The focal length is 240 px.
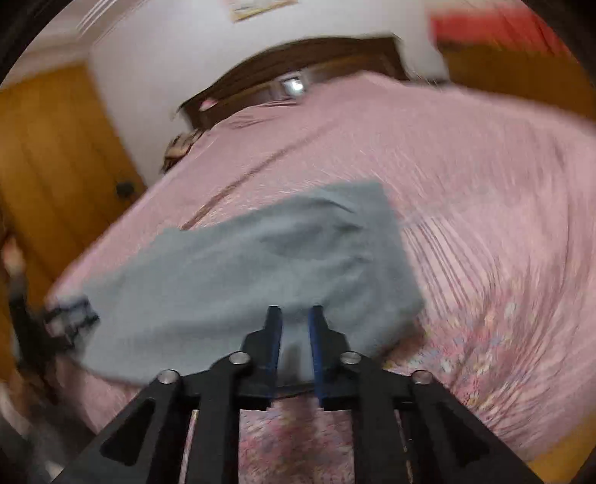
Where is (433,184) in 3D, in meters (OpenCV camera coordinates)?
(0.122, -0.053, 0.183)

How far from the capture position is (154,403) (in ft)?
0.16

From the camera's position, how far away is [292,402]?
11.0 cm

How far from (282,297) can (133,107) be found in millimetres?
2836

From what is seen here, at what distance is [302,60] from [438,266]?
7.126 ft

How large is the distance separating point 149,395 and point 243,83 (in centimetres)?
228.0

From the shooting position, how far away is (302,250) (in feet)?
0.55

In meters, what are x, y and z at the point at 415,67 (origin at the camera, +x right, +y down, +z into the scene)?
(1.045, -1.580, 1.475)

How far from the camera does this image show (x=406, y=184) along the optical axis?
0.652ft

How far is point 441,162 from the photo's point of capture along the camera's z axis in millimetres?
207

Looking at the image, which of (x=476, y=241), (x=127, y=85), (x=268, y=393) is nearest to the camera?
(x=268, y=393)

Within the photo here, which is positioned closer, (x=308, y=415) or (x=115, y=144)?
(x=308, y=415)

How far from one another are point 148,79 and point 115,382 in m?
2.69

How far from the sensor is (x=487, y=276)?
10.3cm

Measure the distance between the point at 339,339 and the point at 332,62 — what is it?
2.17m

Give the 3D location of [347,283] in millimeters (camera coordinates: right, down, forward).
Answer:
(29, 24, 132)

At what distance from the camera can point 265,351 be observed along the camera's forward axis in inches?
3.14

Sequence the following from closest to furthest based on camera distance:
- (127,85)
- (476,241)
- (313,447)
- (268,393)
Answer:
(268,393) < (313,447) < (476,241) < (127,85)

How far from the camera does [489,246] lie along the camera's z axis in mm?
116

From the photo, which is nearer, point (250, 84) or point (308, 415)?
point (308, 415)

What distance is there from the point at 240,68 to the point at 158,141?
46.19 inches

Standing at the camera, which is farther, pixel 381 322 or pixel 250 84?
pixel 250 84

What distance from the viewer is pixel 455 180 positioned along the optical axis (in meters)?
0.18
